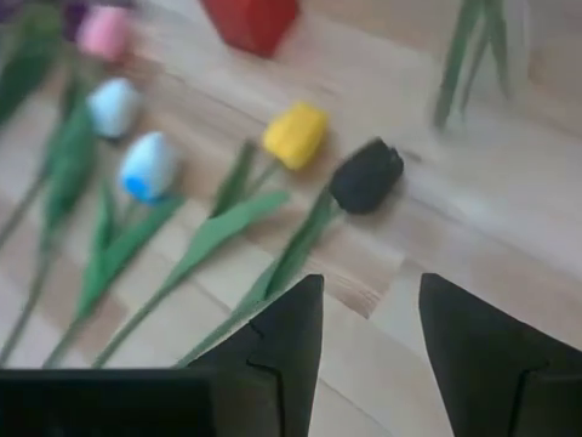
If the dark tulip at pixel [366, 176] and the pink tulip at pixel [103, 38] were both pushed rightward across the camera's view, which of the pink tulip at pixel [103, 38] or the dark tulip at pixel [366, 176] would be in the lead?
The dark tulip
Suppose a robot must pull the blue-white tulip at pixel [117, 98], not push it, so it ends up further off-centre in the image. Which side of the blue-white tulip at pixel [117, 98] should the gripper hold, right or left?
Left
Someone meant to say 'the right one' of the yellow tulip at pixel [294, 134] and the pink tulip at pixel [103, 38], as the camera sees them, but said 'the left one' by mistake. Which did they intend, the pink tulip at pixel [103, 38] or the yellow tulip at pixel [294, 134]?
The yellow tulip
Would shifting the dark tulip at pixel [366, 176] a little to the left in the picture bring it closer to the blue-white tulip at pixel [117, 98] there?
Yes
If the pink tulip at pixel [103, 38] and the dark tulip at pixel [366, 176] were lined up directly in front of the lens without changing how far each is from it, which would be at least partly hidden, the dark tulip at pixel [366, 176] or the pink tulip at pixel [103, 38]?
The pink tulip
